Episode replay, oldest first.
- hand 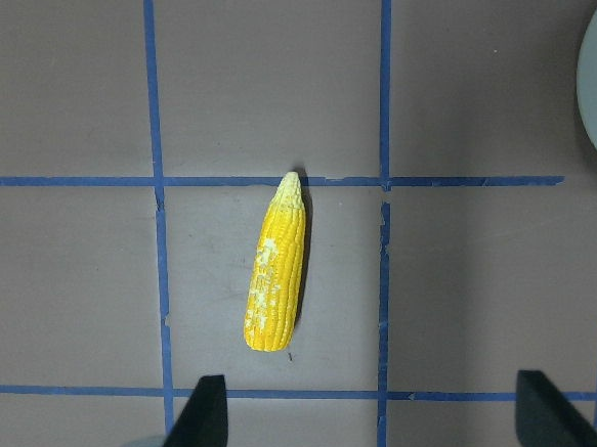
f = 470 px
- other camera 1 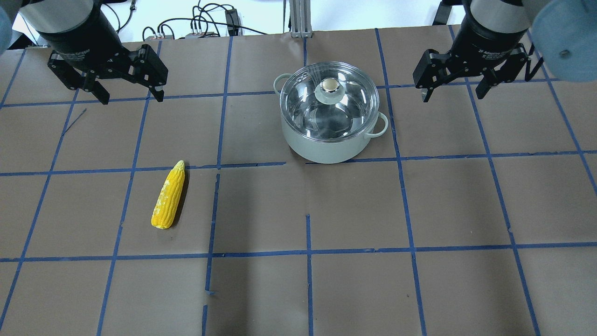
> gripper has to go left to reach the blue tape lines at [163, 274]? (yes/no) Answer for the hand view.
Yes
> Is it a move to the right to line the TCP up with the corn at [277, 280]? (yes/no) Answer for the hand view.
No
